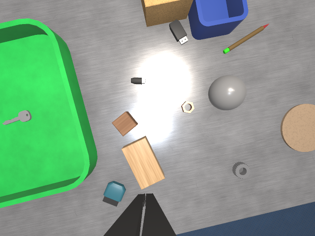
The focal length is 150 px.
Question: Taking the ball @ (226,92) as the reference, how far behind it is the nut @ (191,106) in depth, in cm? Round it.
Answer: 5

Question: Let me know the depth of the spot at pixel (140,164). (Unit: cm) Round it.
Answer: 25

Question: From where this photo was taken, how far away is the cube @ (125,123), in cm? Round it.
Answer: 24

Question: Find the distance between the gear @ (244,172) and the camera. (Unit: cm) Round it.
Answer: 28

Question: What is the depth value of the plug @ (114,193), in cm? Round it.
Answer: 27

